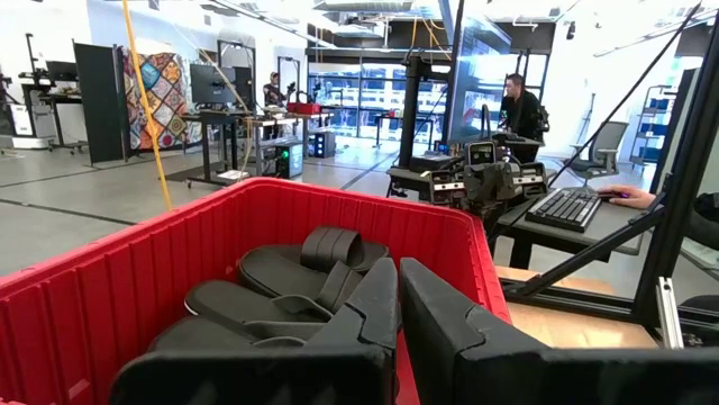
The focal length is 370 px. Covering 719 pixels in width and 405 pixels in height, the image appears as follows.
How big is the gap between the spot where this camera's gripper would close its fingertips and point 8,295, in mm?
369

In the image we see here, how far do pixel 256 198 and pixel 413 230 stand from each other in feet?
0.973

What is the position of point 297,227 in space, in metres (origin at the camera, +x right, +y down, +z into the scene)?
(-0.127, 0.042, 0.708)

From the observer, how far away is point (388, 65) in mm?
5885

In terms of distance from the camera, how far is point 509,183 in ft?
1.836

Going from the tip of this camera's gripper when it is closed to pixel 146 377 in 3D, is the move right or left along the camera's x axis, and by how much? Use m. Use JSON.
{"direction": "left", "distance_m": 0.032}

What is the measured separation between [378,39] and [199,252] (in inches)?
240.91

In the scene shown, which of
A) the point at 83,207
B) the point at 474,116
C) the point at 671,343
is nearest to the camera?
the point at 671,343

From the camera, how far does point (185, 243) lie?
0.507 meters

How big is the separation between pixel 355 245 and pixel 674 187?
572 mm

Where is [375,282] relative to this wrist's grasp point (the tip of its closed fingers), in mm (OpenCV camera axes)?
(-7, -1, -24)

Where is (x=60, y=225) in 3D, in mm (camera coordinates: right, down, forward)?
(-2633, 167, 3131)

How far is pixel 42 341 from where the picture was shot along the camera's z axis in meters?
0.331

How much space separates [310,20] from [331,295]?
6.369 meters

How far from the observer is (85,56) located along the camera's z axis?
15.842 ft

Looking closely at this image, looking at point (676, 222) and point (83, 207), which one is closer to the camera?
point (676, 222)

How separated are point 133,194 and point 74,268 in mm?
4332

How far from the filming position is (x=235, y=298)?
48.7cm

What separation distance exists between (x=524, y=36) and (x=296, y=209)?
6.406m

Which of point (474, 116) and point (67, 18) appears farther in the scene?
point (67, 18)

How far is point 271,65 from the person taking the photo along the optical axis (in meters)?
6.213

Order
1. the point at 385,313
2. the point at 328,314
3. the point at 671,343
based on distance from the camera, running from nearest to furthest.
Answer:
the point at 385,313
the point at 328,314
the point at 671,343

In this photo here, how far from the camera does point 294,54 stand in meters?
6.237

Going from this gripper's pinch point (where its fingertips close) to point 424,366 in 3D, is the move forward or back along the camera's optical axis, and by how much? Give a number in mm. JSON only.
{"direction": "back", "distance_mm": 30}

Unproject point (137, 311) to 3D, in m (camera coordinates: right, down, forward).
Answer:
(-0.272, 0.126, 0.436)

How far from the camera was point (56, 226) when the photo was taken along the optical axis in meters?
3.103

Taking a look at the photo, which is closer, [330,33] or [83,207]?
[83,207]
